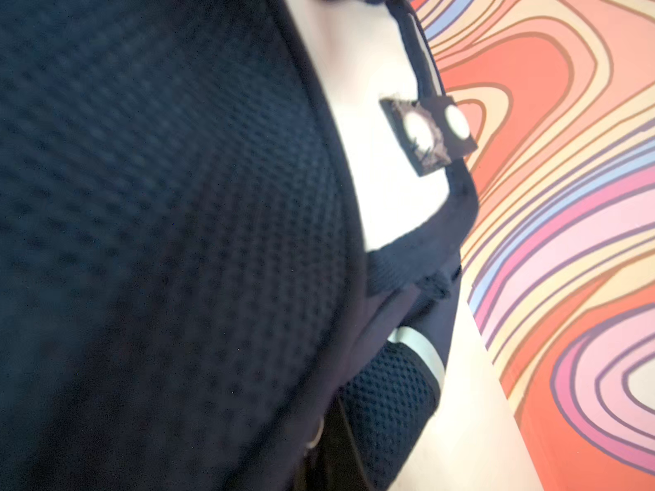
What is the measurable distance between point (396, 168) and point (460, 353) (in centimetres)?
24.6

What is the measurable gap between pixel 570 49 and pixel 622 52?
3.7 centimetres

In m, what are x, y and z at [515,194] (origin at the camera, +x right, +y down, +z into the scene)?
(0.204, -0.052, 0.310)

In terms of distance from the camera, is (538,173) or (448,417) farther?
(538,173)

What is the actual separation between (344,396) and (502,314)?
31.5 centimetres

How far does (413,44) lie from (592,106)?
0.867 ft

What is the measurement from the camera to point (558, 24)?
0.269m

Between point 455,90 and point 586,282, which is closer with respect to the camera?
point 586,282

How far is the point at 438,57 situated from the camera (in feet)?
1.078

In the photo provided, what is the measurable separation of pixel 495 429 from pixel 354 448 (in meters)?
0.279

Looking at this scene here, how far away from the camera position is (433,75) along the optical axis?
117 millimetres

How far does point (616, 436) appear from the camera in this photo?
0.295m

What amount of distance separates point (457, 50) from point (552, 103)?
112 millimetres

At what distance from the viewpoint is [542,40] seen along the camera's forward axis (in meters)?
0.277

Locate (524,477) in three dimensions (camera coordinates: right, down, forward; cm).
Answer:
(19.4, 21.4, 28.2)

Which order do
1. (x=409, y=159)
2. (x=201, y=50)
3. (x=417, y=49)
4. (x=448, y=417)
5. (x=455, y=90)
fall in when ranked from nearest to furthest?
1. (x=201, y=50)
2. (x=409, y=159)
3. (x=417, y=49)
4. (x=448, y=417)
5. (x=455, y=90)

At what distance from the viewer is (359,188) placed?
0.211 feet

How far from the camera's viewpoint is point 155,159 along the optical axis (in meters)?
0.041

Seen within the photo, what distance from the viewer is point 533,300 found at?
0.317 metres

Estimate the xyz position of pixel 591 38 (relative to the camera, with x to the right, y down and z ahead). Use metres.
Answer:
(0.237, -0.174, 0.259)

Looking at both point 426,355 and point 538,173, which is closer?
point 426,355

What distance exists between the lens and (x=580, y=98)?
0.269 metres

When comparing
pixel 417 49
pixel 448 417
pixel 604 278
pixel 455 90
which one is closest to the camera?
pixel 417 49
